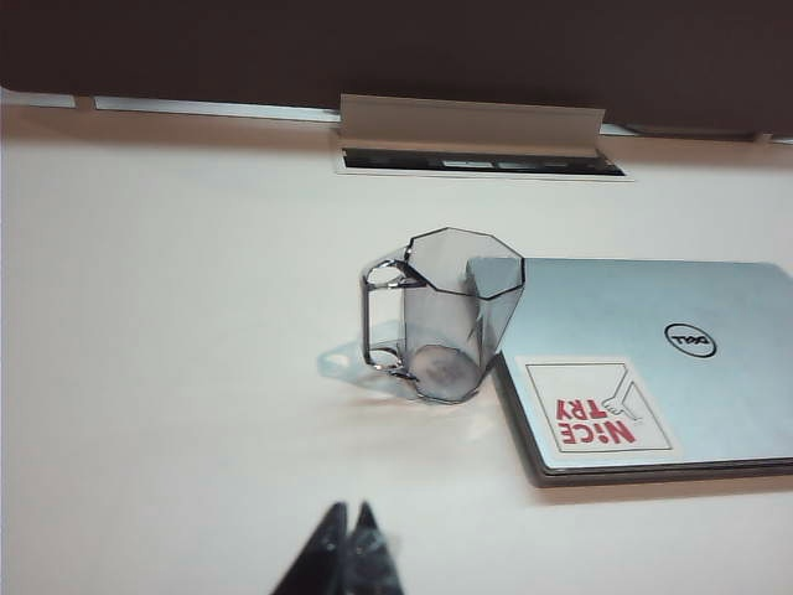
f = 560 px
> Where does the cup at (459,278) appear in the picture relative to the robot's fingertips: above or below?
Above.
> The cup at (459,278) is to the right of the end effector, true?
Yes.
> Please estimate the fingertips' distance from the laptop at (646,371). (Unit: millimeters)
375 mm.
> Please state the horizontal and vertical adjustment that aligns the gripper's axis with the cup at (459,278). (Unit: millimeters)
Right by 43 mm, then down by 100 mm.
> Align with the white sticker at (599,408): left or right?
Right.
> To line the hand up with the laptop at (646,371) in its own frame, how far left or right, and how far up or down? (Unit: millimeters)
Right by 184 mm, then down by 171 mm.
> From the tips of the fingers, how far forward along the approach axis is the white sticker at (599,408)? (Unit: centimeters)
23.7 cm.
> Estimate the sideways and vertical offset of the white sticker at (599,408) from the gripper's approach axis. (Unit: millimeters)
Right by 138 mm, then down by 172 mm.
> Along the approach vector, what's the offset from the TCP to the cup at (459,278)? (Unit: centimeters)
28.9 cm.
